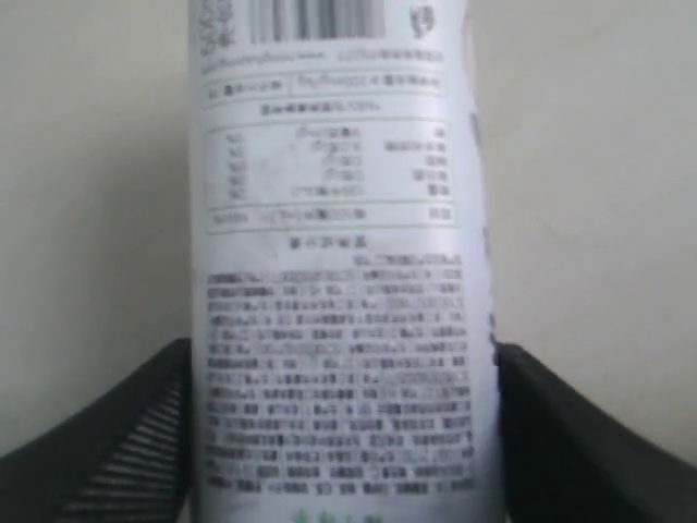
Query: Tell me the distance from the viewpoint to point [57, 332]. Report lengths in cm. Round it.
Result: 16 cm
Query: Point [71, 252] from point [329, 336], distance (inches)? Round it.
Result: 4 in
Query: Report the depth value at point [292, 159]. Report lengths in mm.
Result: 99 mm
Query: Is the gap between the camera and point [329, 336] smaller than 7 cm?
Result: no
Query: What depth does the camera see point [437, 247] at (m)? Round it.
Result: 0.10 m
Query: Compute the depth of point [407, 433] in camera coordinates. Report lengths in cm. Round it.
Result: 9 cm
